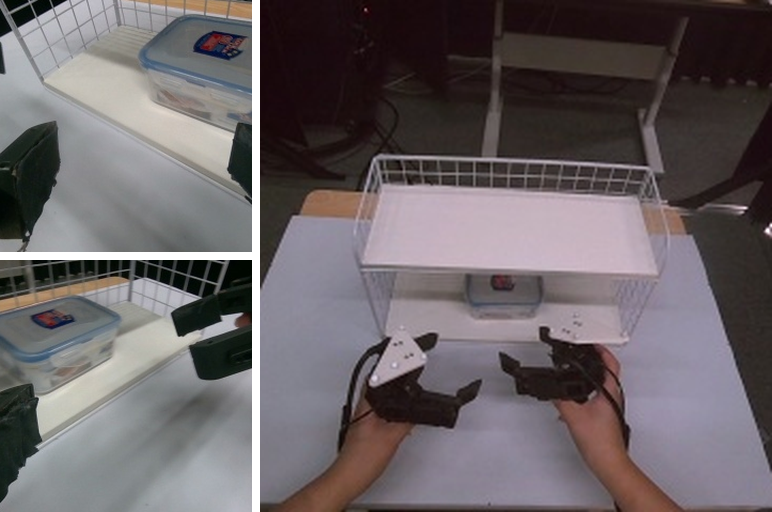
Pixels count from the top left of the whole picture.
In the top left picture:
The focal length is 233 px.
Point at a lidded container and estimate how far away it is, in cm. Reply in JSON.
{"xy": [232, 73], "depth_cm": 16.3}
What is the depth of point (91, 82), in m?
0.271
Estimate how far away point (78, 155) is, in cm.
22.2
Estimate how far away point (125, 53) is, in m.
0.299
